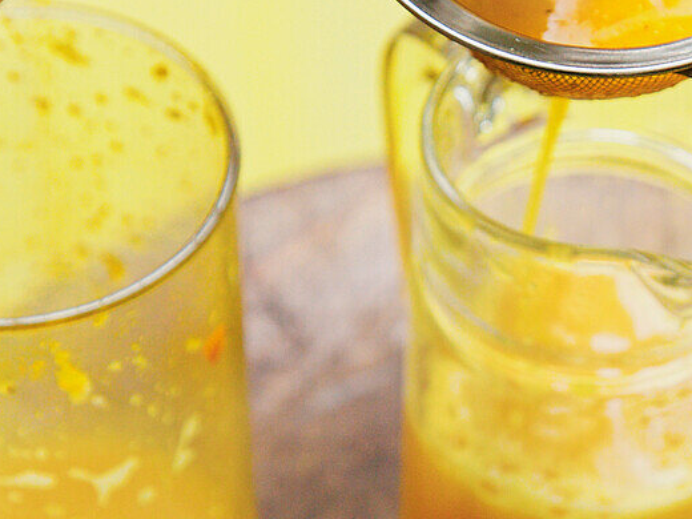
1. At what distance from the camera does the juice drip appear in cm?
Approx. 47.5 cm.
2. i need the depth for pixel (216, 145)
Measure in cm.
Approx. 46.6 cm.
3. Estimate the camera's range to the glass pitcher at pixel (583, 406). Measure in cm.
Approx. 46.3 cm.
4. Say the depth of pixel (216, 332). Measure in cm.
Approx. 46.7 cm.
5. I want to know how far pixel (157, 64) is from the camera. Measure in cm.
Approx. 47.8 cm.
